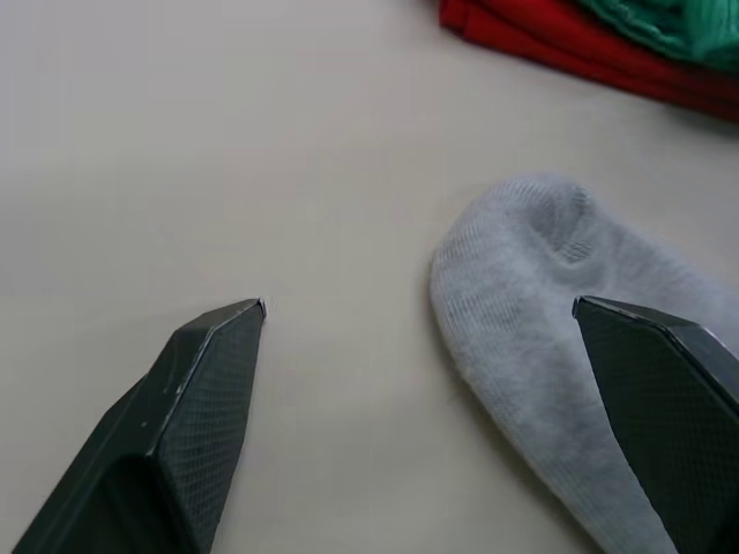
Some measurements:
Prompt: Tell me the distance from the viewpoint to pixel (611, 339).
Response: It's 8.6 centimetres away.

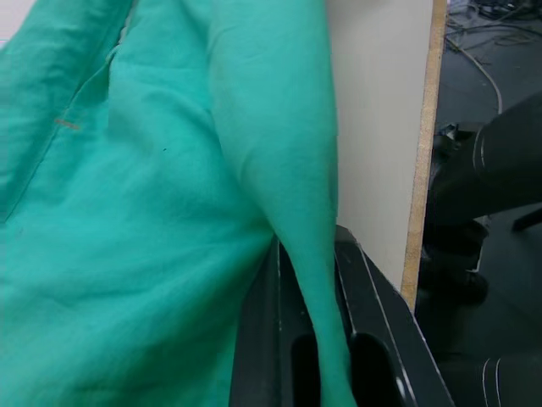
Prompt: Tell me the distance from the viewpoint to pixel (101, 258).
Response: It's 8.8 centimetres away.

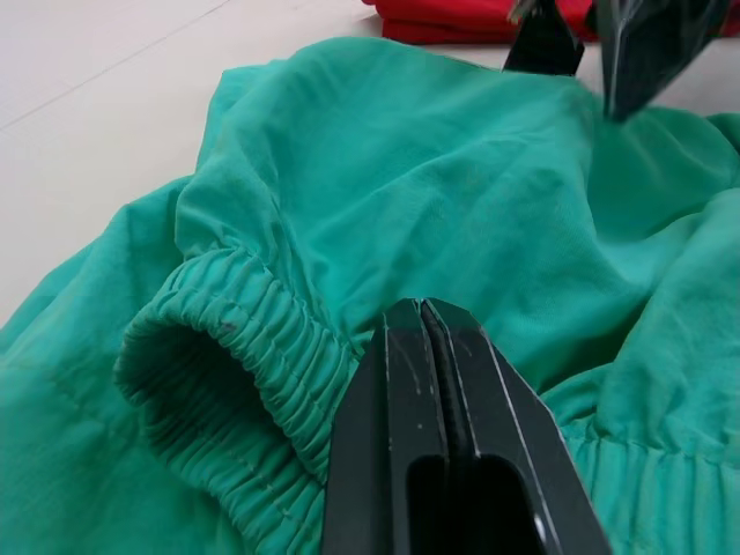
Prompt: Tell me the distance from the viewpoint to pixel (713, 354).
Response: It's 8.4 centimetres away.

